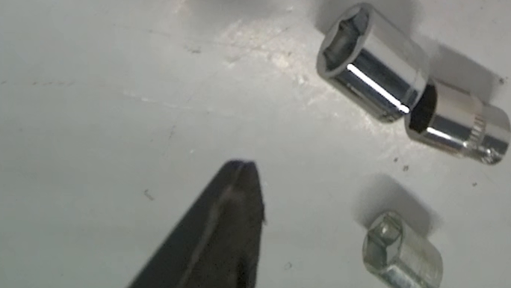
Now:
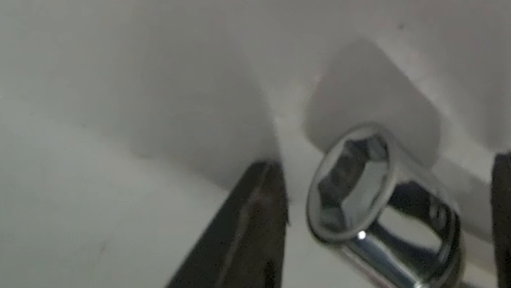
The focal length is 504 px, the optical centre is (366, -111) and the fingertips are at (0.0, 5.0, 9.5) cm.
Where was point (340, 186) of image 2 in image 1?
[340, 52]
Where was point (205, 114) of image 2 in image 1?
[234, 11]
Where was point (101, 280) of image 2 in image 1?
[172, 162]
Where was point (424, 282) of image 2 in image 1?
[405, 108]
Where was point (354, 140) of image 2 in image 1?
[347, 19]
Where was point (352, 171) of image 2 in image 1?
[348, 40]
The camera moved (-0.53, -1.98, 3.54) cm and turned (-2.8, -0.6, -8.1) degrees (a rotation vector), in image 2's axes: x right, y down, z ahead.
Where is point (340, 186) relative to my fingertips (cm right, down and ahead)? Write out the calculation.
In image 1: (340, 52)
Lens distortion: small
With the camera's turn undone = (340, 52) rotated by (2.8, 0.6, 8.1) degrees = (325, 20)
Disparity in y = 20 − 186 = -166 px
Pixels from centre = 20 − (-111) = 131 px
Depth = (focal length × move down − pixels from centre × move ahead) ÷ disparity = (504 × (-1.98) − 131 × 3.54) ÷ (-166) = (-997.92 − 463.74) ÷ (-166) = -1461.66 ÷ (-166) = 8.8 cm
Right of the camera ≈ -0.5 cm
Down from the camera ≈ 4.9 cm
From the fingertips = (right, down, depth) − fingertips = (-0.5, 4.9, 8.8) − (0.0, 5.0, 9.5) = (-0.5, -0.1, -0.7) cm
Is that point where the fingertips would close? yes
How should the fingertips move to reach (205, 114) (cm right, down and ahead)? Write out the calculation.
In image 1: (234, 11)
Lens distortion: small
With the camera's turn undone = (234, 11) rotated by (2.8, 0.6, 8.1) degrees = (227, -34)
Disparity in y = -34 − 114 = -148 px
Pixels from centre = -34 − (-111) = 77 px
Depth = (focal length × move down − pixels from centre × move ahead) ÷ disparity = (504 × (-1.98) − 77 × 3.54) ÷ (-148) = (-997.92 − 272.58) ÷ (-148) = -1270.5 ÷ (-148) = 8.6 cm
Right of the camera ≈ -2.8 cm
Down from the camera ≈ 3.6 cm
From the fingertips = (right, down, depth) − fingertips = (-2.8, 3.6, 8.6) − (0.0, 5.0, 9.5) = (-2.8, -1.4, -0.9) cm
Is that point where the fingertips would close? maybe
